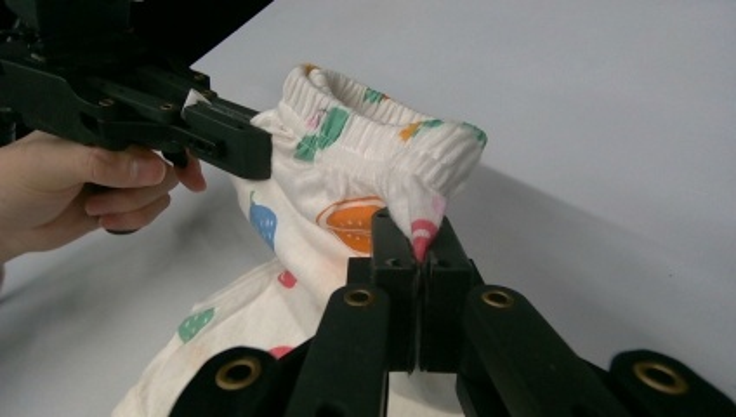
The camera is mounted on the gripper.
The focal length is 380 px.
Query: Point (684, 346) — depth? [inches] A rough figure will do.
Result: 5 in
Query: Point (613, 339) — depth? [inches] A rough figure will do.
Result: 5 in
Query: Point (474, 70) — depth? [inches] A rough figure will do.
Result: 10 in
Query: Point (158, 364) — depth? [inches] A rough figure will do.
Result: 8 in
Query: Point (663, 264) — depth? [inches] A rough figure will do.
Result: 5 in
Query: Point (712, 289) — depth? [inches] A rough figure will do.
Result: 5 in
